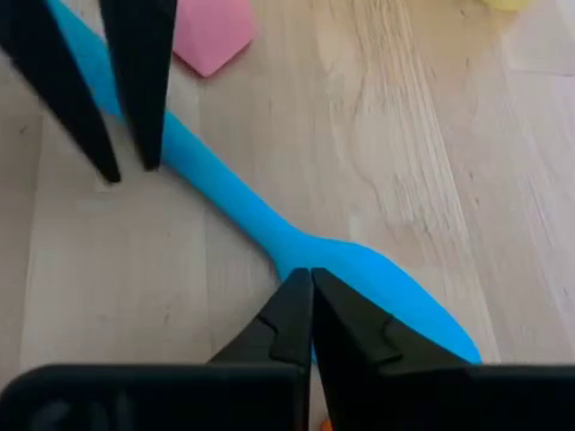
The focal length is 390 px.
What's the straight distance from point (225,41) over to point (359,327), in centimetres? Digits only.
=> 9.0
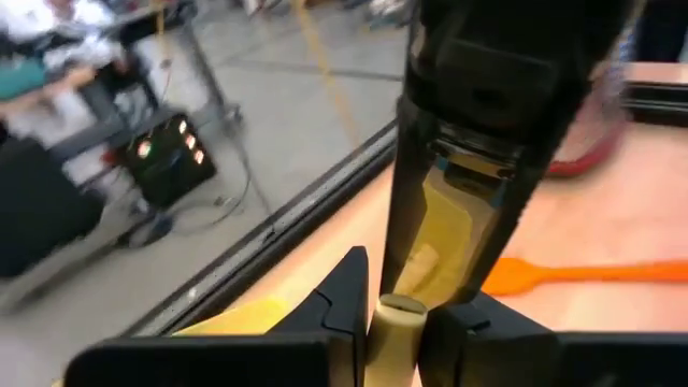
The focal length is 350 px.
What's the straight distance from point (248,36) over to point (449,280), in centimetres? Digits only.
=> 535.6
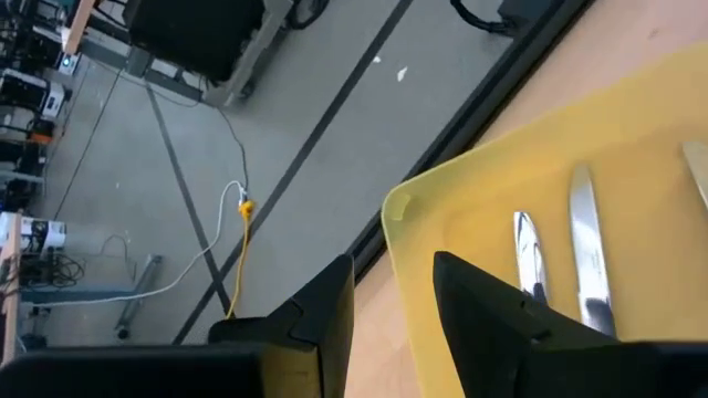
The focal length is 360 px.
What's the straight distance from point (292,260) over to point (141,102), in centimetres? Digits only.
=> 285.2
